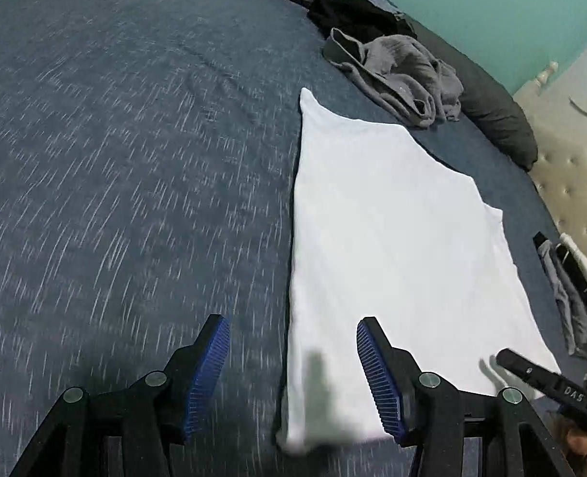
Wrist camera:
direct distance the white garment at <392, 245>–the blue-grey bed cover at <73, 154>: 27 centimetres
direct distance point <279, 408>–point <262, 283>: 8 centimetres
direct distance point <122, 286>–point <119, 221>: 4 centimetres
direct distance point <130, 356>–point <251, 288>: 8 centimetres
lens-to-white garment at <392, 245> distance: 26 centimetres
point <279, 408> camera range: 14 centimetres
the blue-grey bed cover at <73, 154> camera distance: 15 centimetres
